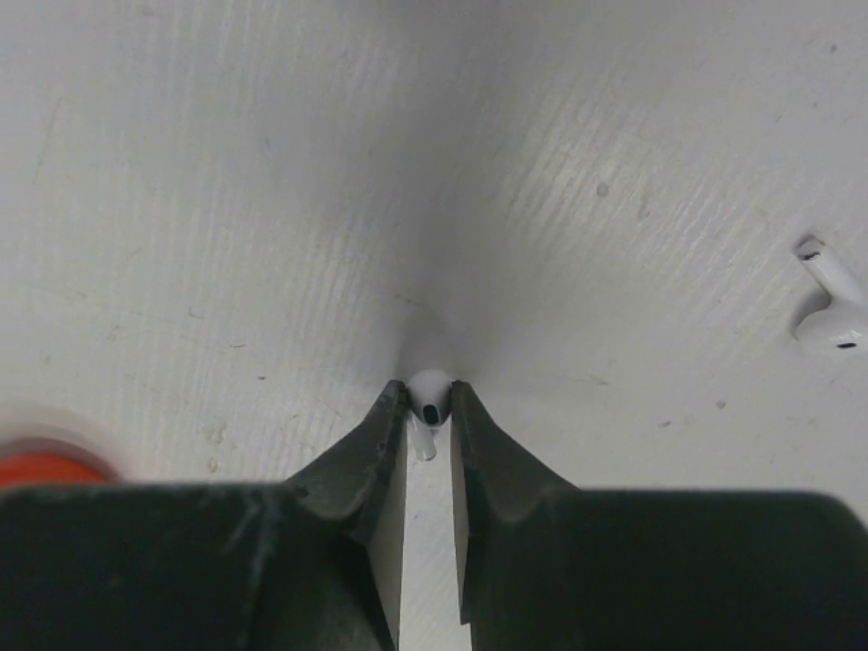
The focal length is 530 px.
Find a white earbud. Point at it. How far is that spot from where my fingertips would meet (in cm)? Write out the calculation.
Where the fingertips would meet: pixel (430, 392), depth: about 14.9 cm
White earbud: pixel (836, 331), depth: about 13.3 cm
Ahead = object depth - fingertip depth = 13.3 - 14.9 = -1.6 cm
Right of the fingertips: about 10.4 cm
Down from the fingertips: about -1.7 cm
Straight-line distance = sqrt(ahead^2 + right^2 + down^2) = sqrt((-1.6)^2 + 10.4^2 + (-1.7)^2) = 10.7 cm
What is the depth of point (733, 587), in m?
0.03
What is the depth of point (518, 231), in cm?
13.2
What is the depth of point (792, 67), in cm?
11.3
